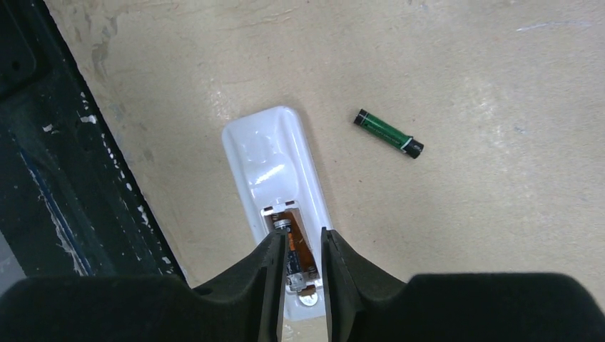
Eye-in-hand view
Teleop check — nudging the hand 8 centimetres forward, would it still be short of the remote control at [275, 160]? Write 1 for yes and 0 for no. 0
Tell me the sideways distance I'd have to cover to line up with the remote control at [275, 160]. left 1.7 centimetres
